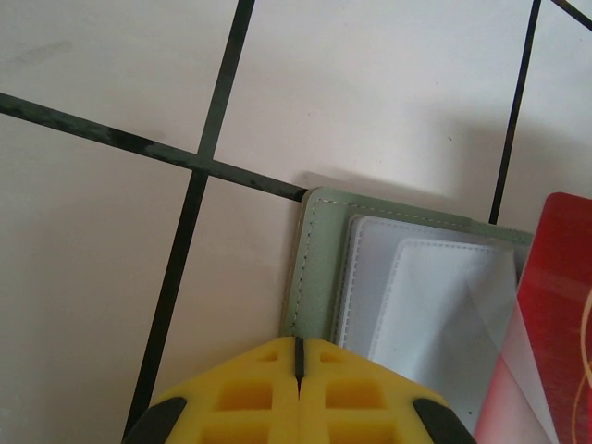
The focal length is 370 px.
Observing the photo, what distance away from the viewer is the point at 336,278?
99mm

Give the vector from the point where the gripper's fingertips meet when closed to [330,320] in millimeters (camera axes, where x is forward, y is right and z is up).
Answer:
(5, 8, 8)

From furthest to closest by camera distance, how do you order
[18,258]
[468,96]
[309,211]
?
[468,96]
[309,211]
[18,258]

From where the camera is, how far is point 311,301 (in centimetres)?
9.7

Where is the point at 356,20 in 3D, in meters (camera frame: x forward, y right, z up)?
(0.104, 0.018, 0.058)

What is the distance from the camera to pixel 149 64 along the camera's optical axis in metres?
0.083

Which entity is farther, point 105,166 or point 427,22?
point 427,22

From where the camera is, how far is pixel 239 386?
0.231 feet

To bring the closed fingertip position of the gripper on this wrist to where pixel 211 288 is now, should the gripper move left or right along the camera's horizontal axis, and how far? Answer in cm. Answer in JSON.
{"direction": "left", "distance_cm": 2.2}

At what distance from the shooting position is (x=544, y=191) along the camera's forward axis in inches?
5.40

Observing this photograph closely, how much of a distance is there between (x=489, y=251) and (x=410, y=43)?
0.228 feet

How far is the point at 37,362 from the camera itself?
0.250ft

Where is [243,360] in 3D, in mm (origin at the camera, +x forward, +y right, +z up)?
(78, -11, -29)

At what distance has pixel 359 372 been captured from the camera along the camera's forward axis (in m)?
0.072

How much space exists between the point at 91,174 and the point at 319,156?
5.6cm

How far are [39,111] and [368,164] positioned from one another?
0.081m

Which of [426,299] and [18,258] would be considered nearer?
[18,258]

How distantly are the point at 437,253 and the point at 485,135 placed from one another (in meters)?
0.049

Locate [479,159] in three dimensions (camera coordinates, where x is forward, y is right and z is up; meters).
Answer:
(0.124, 0.063, 0.022)

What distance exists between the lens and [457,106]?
119 millimetres

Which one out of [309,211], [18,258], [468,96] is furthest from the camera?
[468,96]

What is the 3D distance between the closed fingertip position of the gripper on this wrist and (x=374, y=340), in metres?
0.023

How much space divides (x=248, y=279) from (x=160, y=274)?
0.021 meters

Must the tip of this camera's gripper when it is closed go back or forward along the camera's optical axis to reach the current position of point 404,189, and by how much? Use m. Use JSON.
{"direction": "forward", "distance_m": 0.018}

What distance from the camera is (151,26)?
0.272ft

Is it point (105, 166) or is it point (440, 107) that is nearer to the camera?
point (105, 166)

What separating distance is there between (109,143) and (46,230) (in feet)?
0.074
